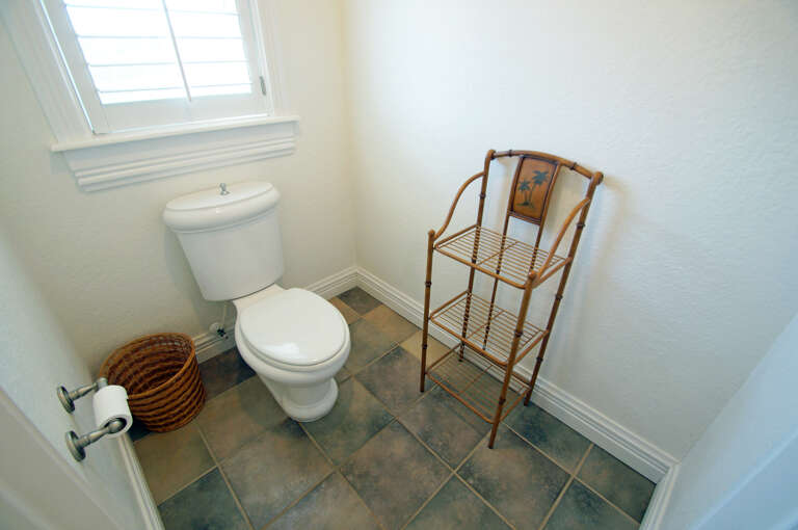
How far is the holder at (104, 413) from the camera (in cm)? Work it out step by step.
Opposite edges: (63, 386), (80, 462)
Actual size ≈ 18.3 cm
Apparent size = √((80 − 63)² + (462 − 386)²) = 78 px
Focal length ≈ 330 px
Depth = focal length × actual size ÷ apparent size = 330 × 18.3 ÷ 78 = 77.4 cm
